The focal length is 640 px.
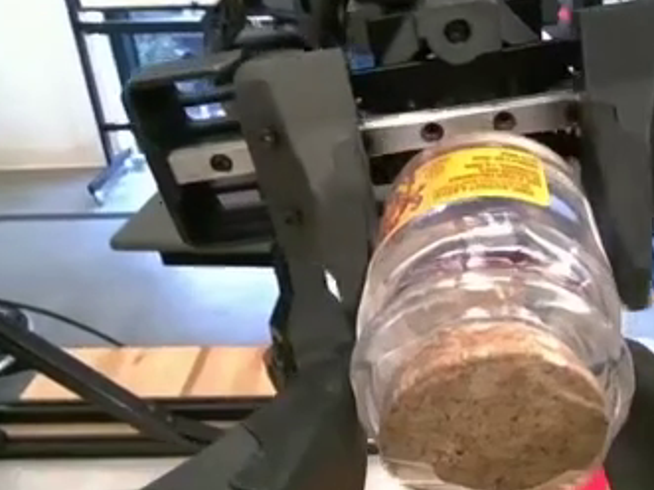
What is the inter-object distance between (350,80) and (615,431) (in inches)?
4.30

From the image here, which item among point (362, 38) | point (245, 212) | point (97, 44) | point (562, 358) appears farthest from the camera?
point (97, 44)

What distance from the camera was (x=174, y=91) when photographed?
0.588 feet

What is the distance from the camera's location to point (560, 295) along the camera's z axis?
0.284ft

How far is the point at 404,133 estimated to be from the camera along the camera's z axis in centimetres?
16.5

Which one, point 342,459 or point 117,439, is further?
point 117,439

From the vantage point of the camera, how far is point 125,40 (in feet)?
11.462

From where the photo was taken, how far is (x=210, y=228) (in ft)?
0.665

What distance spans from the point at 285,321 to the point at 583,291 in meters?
0.508

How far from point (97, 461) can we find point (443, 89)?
64.8 cm

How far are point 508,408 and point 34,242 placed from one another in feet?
11.565

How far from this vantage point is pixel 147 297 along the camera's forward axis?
9.042 ft

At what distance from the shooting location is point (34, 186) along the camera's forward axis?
3.921 meters

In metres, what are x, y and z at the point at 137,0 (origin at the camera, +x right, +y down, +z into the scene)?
(-0.889, -1.169, 3.262)

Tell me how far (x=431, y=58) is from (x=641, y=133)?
0.204 feet

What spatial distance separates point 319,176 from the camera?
15.1cm

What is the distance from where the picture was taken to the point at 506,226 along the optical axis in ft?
0.325

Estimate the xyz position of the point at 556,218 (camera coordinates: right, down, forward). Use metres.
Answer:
(0.038, -0.004, 0.102)

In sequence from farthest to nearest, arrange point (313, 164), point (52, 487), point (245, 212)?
point (52, 487) → point (245, 212) → point (313, 164)

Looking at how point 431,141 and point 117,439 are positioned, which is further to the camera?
point 117,439

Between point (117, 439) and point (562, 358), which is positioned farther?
point (117, 439)

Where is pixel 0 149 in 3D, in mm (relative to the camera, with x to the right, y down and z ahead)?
(-1780, -529, 3867)

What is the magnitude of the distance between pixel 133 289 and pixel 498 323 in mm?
2874
